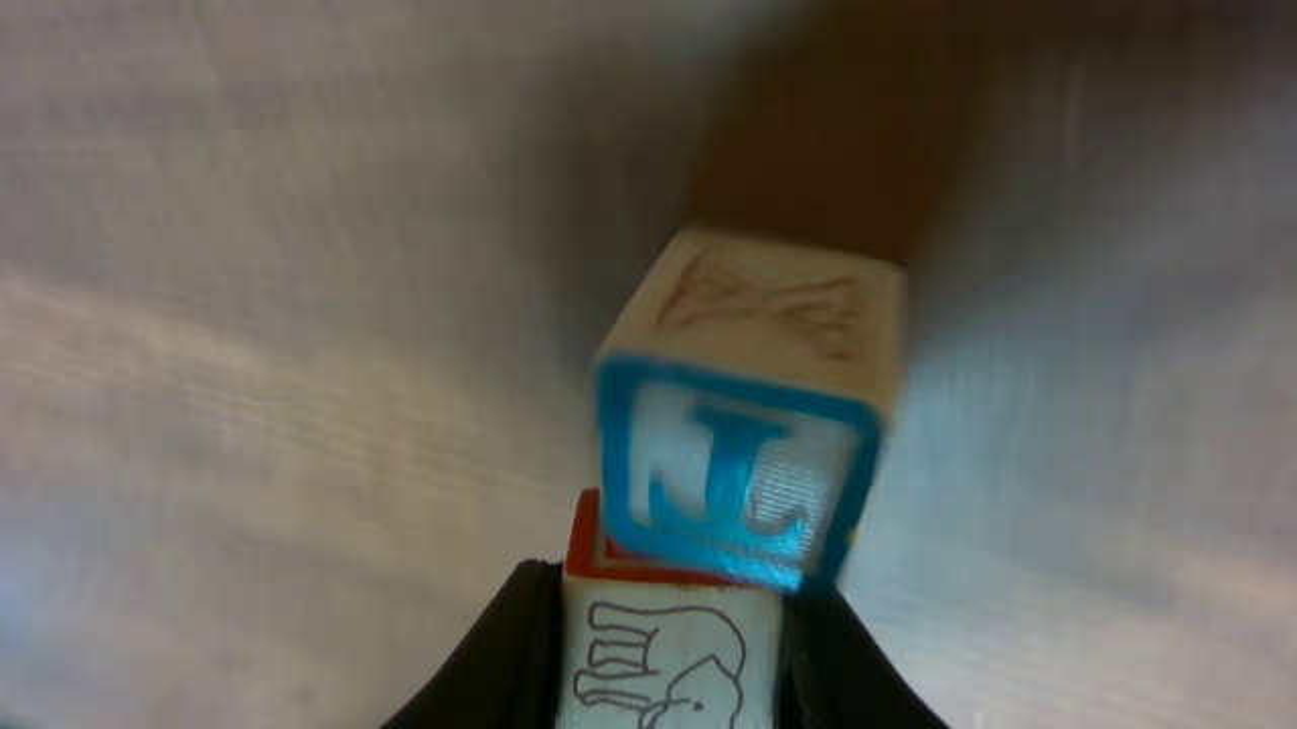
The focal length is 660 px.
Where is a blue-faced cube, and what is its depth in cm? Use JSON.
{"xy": [750, 355], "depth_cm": 6.9}
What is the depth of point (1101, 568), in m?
0.099
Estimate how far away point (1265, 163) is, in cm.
6.6
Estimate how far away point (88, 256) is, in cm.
13.4
